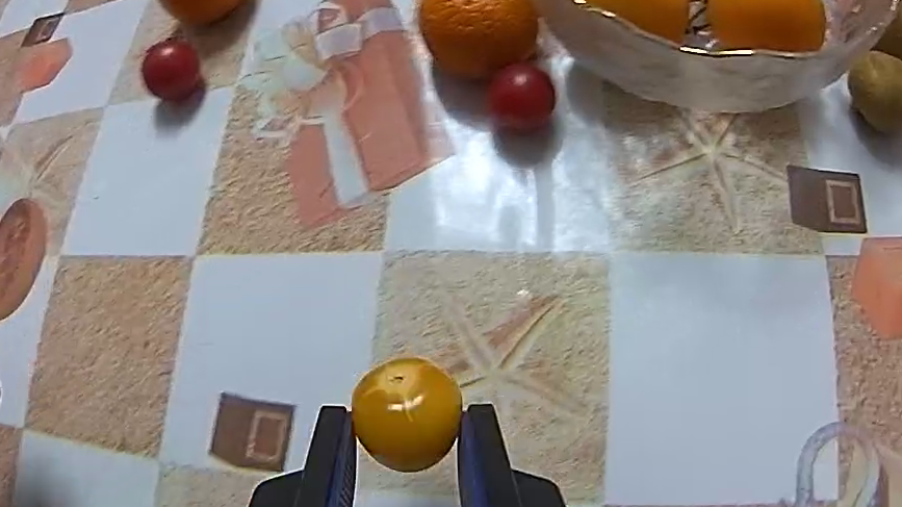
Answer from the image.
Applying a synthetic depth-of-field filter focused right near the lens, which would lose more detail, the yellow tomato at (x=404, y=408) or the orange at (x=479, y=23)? the orange
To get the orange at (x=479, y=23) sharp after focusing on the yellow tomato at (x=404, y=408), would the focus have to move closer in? no
